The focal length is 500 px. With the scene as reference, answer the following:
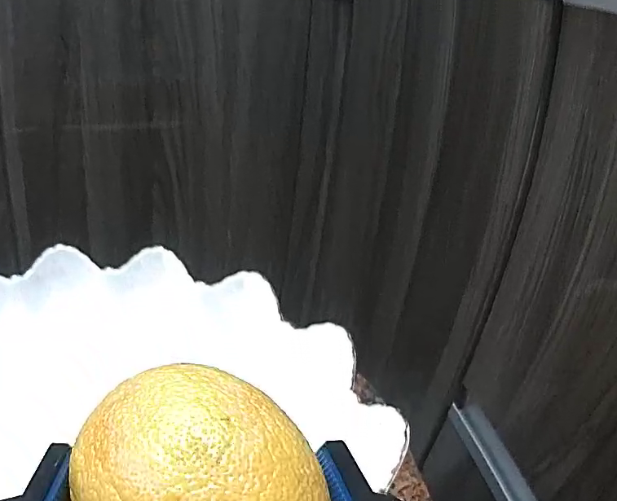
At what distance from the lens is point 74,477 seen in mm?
82

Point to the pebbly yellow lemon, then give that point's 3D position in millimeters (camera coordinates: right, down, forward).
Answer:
(201, 491), at (-17, 40, 75)

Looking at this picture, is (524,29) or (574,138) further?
(524,29)

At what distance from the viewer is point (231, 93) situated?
0.620 meters

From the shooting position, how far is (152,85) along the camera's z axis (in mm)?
585

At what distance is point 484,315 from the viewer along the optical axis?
0.378m

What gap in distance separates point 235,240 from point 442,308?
0.367 metres

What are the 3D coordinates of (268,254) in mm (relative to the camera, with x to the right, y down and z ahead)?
(-59, 6, 742)

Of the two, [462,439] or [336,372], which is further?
[462,439]

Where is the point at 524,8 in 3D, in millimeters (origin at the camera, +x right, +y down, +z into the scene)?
(159, -171, 303)

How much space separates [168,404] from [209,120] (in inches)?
23.04

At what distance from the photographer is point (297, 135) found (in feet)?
2.207

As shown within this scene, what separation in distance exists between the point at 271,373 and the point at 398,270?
0.926 ft

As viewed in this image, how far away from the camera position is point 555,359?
302 mm

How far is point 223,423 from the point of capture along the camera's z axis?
85 mm

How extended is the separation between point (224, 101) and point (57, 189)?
0.249 m

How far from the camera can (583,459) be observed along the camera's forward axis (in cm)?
26.5
